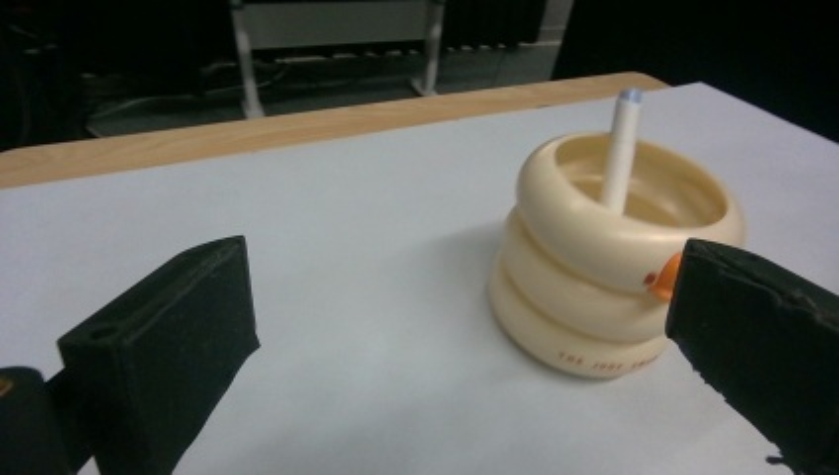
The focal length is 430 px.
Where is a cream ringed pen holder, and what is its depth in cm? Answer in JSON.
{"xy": [584, 254], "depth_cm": 17.7}
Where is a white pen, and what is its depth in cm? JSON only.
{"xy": [628, 107], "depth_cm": 21.2}
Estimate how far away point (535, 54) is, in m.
2.535
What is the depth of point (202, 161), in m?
0.341
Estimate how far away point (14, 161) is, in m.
0.348
